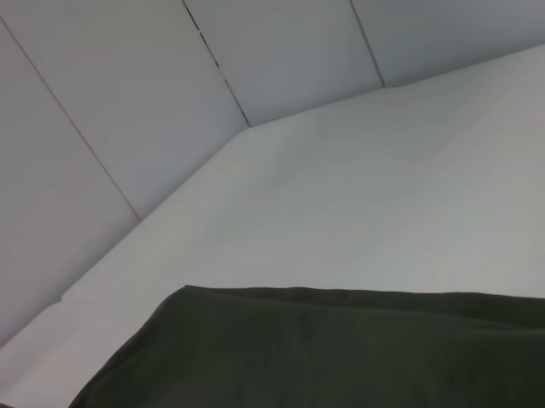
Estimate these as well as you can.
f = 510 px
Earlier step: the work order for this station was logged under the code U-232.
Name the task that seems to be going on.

Probably handling or folding fabric

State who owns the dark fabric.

I can't tell who owns it from the photo.

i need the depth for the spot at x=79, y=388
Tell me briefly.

Maybe 0.581 metres.

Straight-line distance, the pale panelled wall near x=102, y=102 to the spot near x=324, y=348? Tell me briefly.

It comes to 0.712 metres.

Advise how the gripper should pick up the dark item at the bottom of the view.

Pinch a raised fold or edge gently and lift slowly so the soft material doesn't slip or snag.

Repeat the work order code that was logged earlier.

The work order code logged earlier was U-232.

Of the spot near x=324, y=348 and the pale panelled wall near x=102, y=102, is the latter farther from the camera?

yep

